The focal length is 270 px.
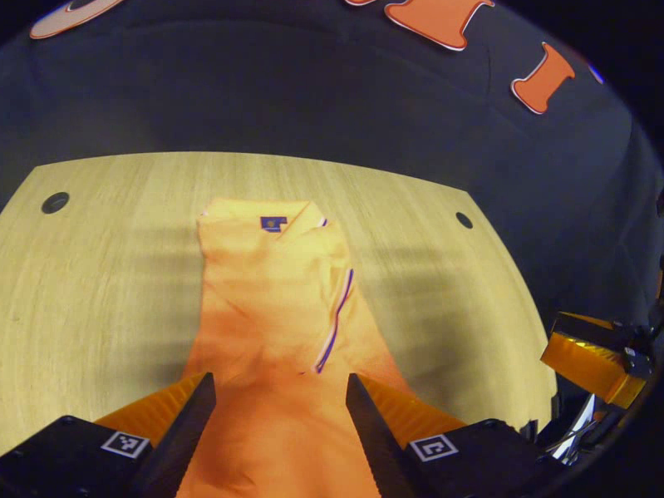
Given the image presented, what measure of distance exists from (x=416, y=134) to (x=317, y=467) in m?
0.61

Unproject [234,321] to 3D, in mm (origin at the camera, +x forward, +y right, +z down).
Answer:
(263, -104, 89)

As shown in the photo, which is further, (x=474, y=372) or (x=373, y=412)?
(x=474, y=372)

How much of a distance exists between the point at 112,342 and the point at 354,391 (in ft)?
0.83

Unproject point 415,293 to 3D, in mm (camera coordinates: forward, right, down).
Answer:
(392, 132, 75)

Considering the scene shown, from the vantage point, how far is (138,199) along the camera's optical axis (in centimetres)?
32.9

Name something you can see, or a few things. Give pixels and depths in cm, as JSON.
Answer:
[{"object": "collar", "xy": [266, 214], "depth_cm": 38.3}, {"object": "purple-trimmed cuff", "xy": [334, 332], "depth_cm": 29.6}, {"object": "wooden table", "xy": [83, 298], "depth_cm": 20.5}]

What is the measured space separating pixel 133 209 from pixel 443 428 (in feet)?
1.47

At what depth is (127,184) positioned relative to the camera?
342 millimetres

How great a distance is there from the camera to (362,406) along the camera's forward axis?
4.45 inches

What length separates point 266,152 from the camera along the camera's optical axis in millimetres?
496

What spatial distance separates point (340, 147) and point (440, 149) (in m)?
0.23

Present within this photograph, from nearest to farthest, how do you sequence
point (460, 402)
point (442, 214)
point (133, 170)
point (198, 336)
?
point (198, 336), point (460, 402), point (133, 170), point (442, 214)

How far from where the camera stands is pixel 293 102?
0.39 m

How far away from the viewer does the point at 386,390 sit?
4.89 inches

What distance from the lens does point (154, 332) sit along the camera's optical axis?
0.22 meters

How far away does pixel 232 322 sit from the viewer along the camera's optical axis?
262 millimetres

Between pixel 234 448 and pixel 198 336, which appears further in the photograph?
pixel 198 336
